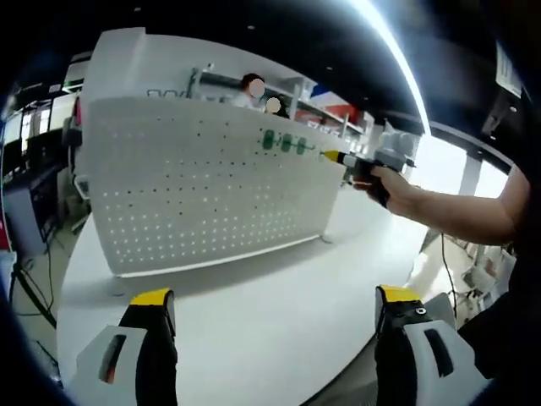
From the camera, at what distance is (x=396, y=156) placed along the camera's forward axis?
0.259m

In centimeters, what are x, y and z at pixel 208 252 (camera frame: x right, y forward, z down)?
(-15.7, 40.5, 11.0)

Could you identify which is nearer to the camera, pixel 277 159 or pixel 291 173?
pixel 277 159

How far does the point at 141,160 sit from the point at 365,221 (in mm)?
1049

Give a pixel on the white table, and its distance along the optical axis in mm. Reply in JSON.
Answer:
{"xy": [279, 288], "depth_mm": 402}

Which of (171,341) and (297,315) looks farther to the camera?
(297,315)

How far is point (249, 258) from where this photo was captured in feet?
1.589

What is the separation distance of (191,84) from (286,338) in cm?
292.2

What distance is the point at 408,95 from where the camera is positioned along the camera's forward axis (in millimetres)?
2402

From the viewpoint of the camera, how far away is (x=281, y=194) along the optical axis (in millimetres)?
465

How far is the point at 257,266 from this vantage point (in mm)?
459

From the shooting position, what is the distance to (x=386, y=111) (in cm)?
356.0

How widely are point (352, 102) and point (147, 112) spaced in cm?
486.5

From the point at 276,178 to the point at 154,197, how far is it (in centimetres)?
27.9

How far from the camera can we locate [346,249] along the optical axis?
620 millimetres

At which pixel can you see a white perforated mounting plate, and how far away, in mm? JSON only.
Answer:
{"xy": [203, 185], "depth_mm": 332}

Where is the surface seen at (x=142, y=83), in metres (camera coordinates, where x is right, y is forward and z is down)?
(-1.830, 1.541, -1.728)

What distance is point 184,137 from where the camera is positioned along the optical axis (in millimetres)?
270

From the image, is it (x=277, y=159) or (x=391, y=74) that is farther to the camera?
(x=391, y=74)
